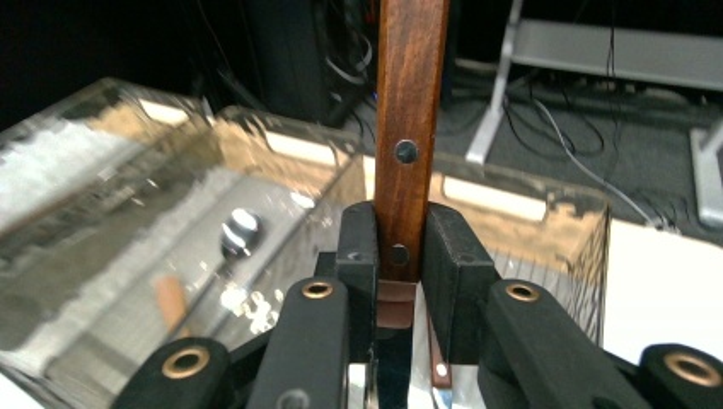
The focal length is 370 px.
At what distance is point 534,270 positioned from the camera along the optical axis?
30.2 cm

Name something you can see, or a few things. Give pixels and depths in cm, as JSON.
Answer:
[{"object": "spoon", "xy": [234, 234], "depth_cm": 32.5}]

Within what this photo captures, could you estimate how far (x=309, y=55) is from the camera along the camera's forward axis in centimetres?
133.4

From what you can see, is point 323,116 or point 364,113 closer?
point 323,116

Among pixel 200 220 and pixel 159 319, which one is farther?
pixel 200 220

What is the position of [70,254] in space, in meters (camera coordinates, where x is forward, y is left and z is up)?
(0.298, 0.235, -0.041)

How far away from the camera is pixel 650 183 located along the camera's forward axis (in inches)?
49.70

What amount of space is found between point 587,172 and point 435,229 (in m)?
1.470

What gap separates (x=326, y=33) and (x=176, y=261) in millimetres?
1245

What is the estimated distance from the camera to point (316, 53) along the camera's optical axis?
1321 mm

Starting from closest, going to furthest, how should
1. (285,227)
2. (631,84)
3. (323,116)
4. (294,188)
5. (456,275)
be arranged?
(456,275) < (285,227) < (294,188) < (323,116) < (631,84)

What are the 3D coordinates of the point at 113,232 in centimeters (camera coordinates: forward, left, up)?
(32.1, 21.6, -2.5)

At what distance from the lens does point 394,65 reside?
0.249ft

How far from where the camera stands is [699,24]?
1254 mm

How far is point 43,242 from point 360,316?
1.047 ft

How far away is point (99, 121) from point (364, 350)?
19.52 inches

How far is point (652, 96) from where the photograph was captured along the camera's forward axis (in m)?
1.568

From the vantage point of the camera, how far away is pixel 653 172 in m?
1.292
